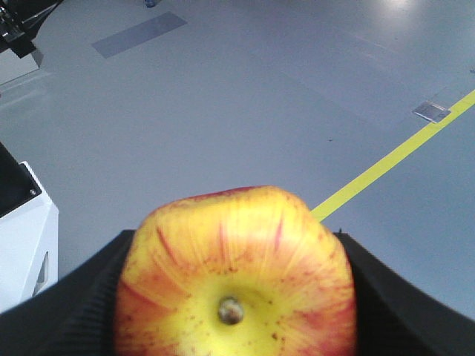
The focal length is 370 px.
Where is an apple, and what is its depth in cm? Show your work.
Pixel: (233, 272)
Endpoints: (122, 271), (350, 271)
Size in pixels = 350 - 122 = 228 px
Physical size ≈ 5.8 cm
Depth = focal length * physical size / size in pixels = 370 * 5.8 / 228 = 9.4 cm
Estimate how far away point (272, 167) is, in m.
1.532
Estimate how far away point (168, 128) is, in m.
1.767
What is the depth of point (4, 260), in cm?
48.1
